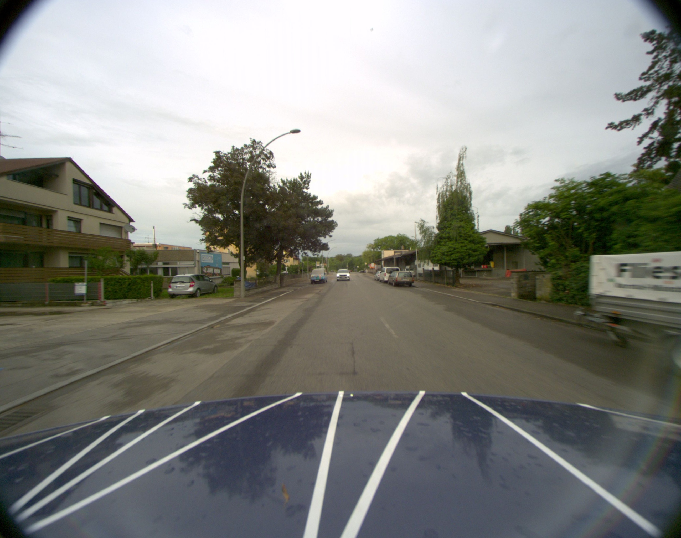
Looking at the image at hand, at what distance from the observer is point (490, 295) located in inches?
556

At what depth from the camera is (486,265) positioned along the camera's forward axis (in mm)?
34256

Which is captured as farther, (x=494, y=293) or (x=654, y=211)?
(x=494, y=293)

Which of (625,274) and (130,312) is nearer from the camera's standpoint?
(625,274)

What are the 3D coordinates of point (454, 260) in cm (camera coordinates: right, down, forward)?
(888, -85, 1879)

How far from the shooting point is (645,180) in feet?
98.6

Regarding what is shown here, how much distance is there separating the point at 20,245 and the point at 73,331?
1521 cm

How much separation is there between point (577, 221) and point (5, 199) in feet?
102

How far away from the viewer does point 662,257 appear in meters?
6.50

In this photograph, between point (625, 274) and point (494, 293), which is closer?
point (625, 274)

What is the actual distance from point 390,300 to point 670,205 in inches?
362

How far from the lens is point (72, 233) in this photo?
17736 mm

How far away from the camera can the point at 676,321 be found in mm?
3281

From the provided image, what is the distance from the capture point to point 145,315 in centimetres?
972

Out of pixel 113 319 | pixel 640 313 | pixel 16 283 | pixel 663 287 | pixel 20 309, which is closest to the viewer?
pixel 663 287

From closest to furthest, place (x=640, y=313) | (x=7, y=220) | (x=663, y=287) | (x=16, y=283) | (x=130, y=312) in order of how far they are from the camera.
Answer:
(x=663, y=287) → (x=640, y=313) → (x=130, y=312) → (x=16, y=283) → (x=7, y=220)

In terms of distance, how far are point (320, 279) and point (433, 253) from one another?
1353 centimetres

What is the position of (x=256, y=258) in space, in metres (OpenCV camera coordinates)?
(-9.07, -1.42, 25.26)

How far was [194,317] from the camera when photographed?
9236mm

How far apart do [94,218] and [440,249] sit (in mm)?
28312

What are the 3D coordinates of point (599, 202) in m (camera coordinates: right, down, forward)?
(10.05, -2.70, 9.34)

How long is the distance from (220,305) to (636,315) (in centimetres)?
1376

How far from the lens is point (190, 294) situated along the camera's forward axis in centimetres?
1532
